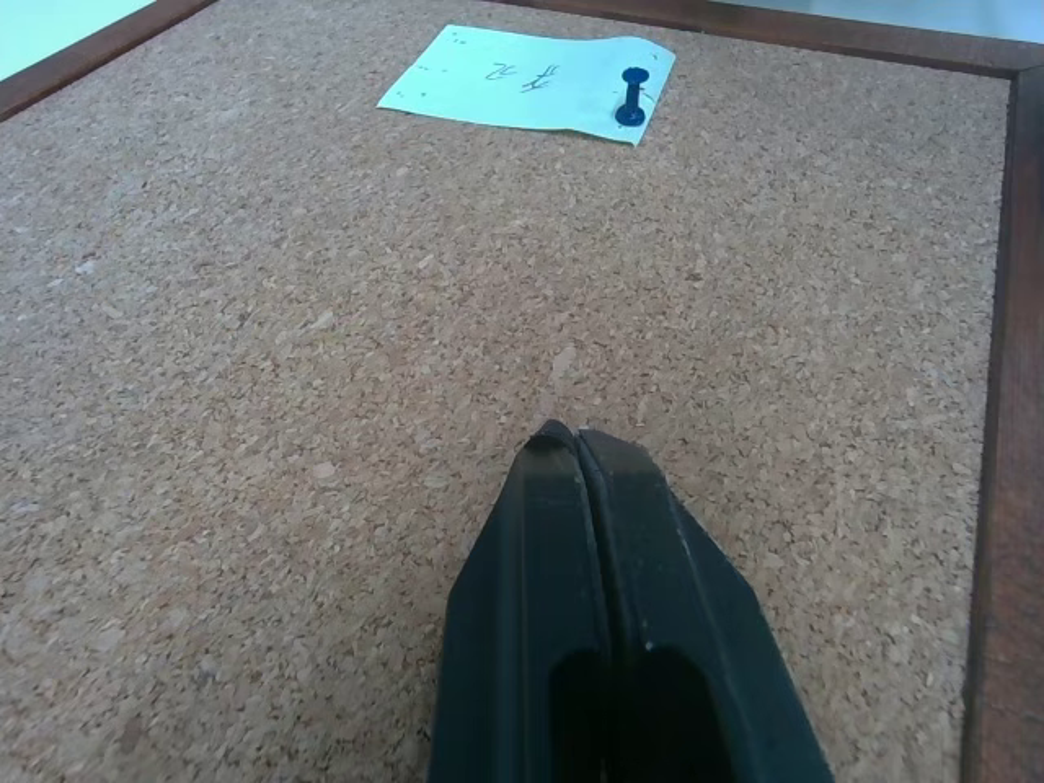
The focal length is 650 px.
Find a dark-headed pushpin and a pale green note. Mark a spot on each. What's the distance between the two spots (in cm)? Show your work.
Dark-headed pushpin: at (630, 98), depth ≈ 16.6 cm
Pale green note: at (530, 82), depth ≈ 18.5 cm
Offset in the image plane ≈ 2.9 cm
Depth offset = 18.5 − 16.6 = 1.9 cm
Total distance = √(offset in the image plane² + depth offset²) = √(2.9² + 1.9²) = 3.5 cm
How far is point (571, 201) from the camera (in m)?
0.15
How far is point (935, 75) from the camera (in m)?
0.18
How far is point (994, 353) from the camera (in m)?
0.12
